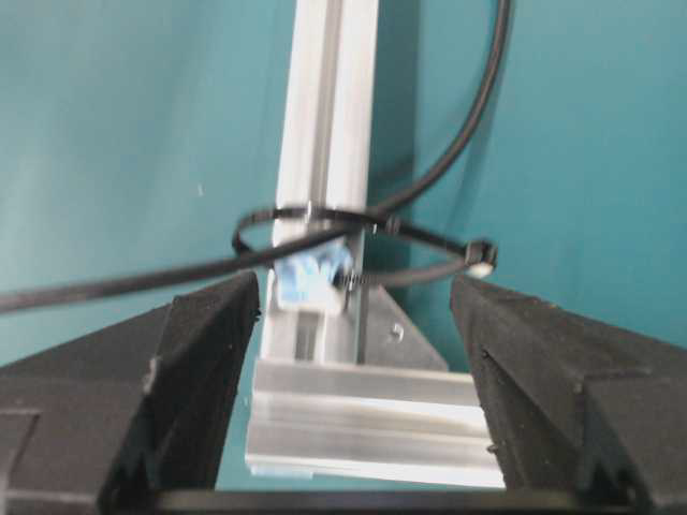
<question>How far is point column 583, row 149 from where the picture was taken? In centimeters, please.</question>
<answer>Approx. 27.1 cm</answer>
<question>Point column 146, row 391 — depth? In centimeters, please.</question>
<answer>Approx. 7.8 cm</answer>
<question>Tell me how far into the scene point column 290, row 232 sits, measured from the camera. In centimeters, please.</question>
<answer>Approx. 22.2 cm</answer>
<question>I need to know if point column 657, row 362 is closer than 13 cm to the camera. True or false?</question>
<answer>True</answer>
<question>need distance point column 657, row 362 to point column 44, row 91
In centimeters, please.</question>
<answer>Approx. 25.1 cm</answer>
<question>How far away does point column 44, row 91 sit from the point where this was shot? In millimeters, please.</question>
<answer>Approx. 269 mm</answer>
